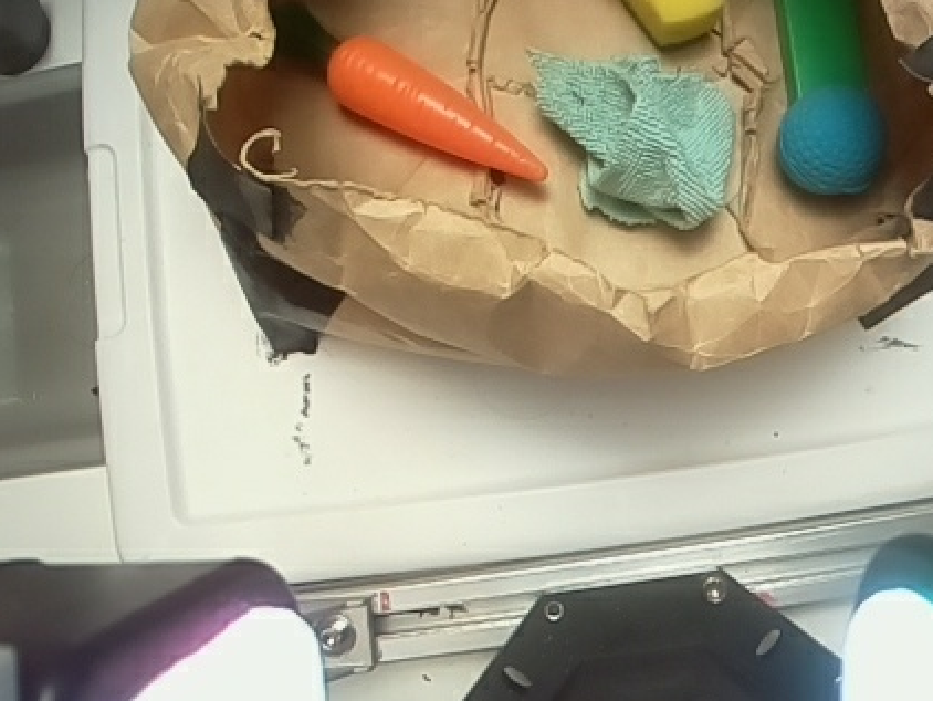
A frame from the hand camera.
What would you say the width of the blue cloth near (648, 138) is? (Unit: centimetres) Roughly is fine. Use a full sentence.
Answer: The width across the blue cloth near (648, 138) works out to 6 cm.
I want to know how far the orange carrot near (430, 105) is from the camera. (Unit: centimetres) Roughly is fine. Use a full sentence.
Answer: The camera sees the orange carrot near (430, 105) at a depth of 28 cm.
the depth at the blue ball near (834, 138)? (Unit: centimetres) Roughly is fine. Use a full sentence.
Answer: Measured from the camera, the blue ball near (834, 138) is 26 cm away.
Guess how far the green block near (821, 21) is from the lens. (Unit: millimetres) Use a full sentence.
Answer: Relative to the camera, the green block near (821, 21) sits at a depth of 283 mm.
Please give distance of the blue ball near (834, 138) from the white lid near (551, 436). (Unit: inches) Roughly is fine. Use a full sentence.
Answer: From the blue ball near (834, 138) to the white lid near (551, 436) it is 6 in.
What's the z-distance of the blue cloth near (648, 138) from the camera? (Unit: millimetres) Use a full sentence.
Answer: The blue cloth near (648, 138) lies at roughly 261 mm from the camera.
